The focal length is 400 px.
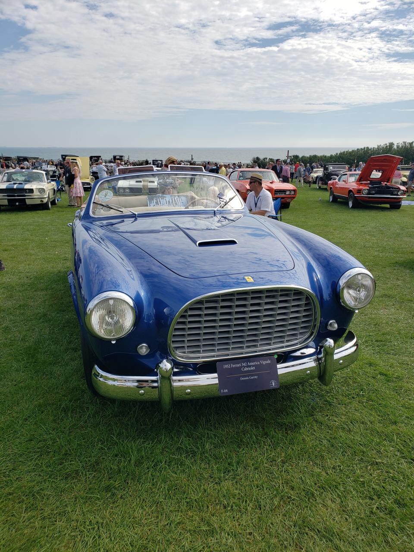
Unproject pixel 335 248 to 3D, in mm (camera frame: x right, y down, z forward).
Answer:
(1015, -217, 3143)

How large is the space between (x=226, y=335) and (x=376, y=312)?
2.94m

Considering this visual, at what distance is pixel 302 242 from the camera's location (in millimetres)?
3273

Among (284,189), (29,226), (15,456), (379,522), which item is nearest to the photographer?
(379,522)

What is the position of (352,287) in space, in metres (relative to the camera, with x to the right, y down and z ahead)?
(1.02, 0.08, 2.78)

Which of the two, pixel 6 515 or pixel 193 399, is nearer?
pixel 6 515

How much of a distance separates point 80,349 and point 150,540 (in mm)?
2211

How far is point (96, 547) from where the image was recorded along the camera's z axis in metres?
1.90

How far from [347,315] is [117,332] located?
161cm

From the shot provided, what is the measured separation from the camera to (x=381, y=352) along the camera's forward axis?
3.79 meters

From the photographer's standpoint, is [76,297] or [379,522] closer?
[379,522]

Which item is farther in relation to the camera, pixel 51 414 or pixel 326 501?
pixel 51 414

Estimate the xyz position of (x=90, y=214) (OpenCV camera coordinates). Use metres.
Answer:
(-1.18, -0.62, 4.02)

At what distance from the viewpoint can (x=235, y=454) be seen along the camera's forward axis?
2492 millimetres

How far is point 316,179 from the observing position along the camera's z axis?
2975 centimetres

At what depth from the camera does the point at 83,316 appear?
8.00 ft

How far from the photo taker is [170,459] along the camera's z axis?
2443mm

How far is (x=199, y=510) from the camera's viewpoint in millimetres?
2096

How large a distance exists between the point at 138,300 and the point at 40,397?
52.2 inches

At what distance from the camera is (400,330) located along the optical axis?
425 cm

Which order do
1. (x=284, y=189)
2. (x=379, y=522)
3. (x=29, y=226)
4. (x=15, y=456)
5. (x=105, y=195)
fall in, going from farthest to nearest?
(x=284, y=189) > (x=29, y=226) > (x=105, y=195) > (x=15, y=456) > (x=379, y=522)

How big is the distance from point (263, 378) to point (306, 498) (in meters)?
0.68

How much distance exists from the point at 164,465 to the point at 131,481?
0.21 m
